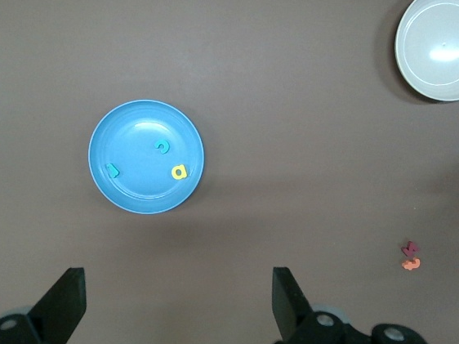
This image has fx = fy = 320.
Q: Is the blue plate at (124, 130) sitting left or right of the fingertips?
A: Left.
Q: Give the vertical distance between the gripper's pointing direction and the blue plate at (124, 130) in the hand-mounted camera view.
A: 2.7 inches up.
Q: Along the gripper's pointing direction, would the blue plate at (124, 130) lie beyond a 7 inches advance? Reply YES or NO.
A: YES.
